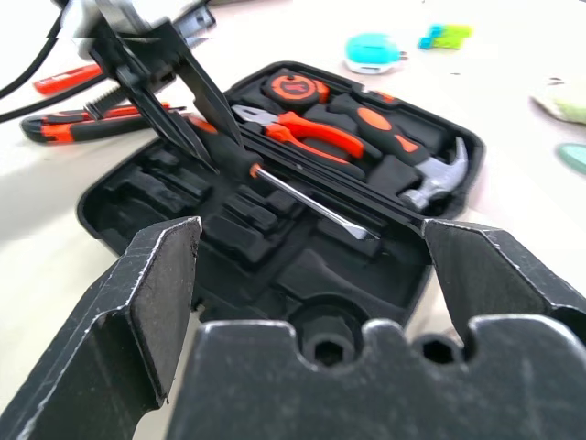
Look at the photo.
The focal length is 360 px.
- depth order the spot at (x=438, y=390) vs the spot at (x=329, y=312) - farther: the spot at (x=329, y=312)
- sensor-to-spot at (x=176, y=324) distance: 77 millimeters
- true distance the spot at (x=151, y=95) to the spot at (x=173, y=313): 203 millimeters
- closer to viewer the spot at (x=309, y=268) vs the spot at (x=259, y=148): the spot at (x=309, y=268)
- which farther the spot at (x=151, y=95) vs the spot at (x=173, y=313): the spot at (x=151, y=95)
- Euclidean the spot at (x=438, y=390)–the spot at (x=176, y=324): 55 millimeters
